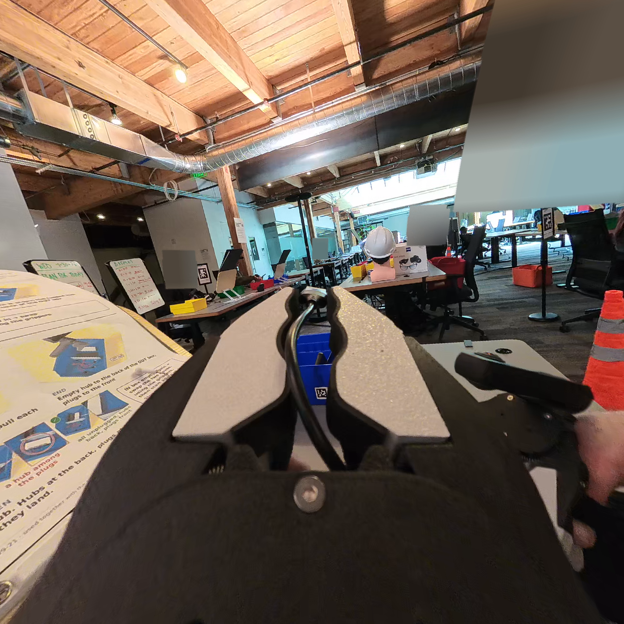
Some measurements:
Which is the far one, the black USB plug at (x=312, y=294) or the instruction sheet at (x=60, y=371)?
I'd go with the instruction sheet.
Does the point at (x=525, y=304) sit beyond the 8 ft mark from the camera? Reply YES or NO.
YES
The point at (x=308, y=427) or the orange cone at (x=607, y=351), which one's closer?
The point at (x=308, y=427) is closer.
I'd like to know the distance between the black USB plug at (x=312, y=294) and the orange cone at (x=607, y=351). Round it.
It's about 5 ft.
Taking the point at (x=109, y=324) as the closer one, how much farther is the point at (x=66, y=108)? Round it.
Depth difference is 7 ft.
